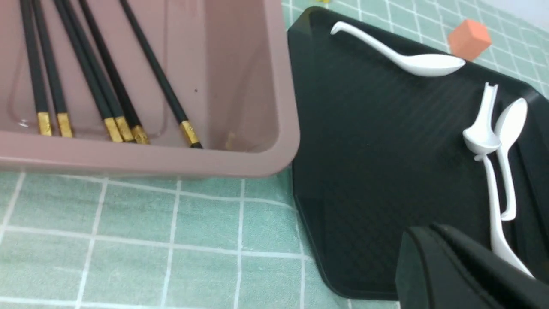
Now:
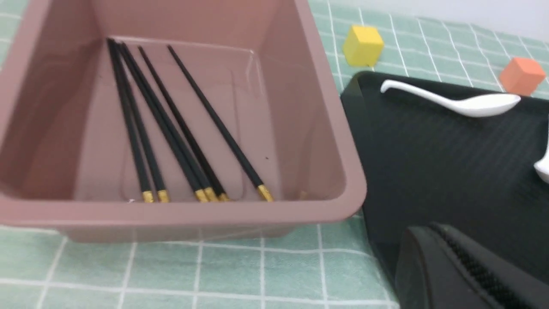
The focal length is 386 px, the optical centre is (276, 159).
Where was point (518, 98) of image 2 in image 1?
[462, 62]
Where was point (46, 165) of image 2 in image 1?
out of view
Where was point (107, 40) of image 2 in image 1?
out of view
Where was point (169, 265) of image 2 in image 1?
[64, 202]
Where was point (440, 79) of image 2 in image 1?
[392, 29]
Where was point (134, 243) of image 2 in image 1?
[23, 174]
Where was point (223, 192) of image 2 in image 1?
[138, 124]
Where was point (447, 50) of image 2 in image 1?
[405, 0]
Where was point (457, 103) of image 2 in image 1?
[404, 58]
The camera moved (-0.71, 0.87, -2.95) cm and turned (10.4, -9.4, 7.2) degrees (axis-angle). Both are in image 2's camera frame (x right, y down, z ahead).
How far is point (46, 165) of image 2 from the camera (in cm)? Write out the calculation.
In image 1: out of view, so can't triangulate
Estimated depth ≈ 25.7 cm
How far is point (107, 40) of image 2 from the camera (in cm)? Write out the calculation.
In image 1: out of view, so can't triangulate
Estimated depth ≈ 39.8 cm
